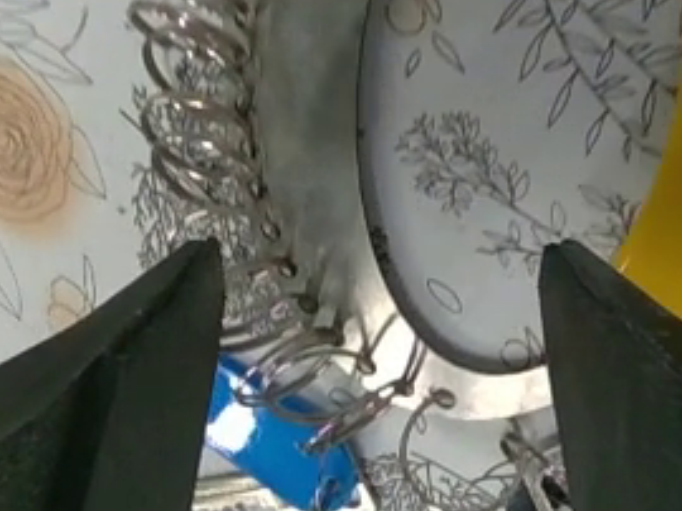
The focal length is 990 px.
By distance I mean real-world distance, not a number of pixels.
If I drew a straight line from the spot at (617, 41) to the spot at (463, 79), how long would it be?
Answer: 26mm
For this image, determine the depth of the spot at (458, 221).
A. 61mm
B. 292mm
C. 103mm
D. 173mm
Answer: D
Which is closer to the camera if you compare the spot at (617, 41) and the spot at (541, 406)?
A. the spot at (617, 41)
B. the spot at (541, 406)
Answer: A
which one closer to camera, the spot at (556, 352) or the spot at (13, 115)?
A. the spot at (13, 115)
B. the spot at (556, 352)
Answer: B
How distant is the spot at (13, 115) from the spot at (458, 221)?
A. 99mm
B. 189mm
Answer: A
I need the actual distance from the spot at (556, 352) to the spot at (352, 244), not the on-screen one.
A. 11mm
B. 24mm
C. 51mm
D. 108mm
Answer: C
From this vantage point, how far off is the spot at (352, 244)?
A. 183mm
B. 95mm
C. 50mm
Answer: A
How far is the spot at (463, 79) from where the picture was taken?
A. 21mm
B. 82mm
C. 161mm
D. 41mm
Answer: C
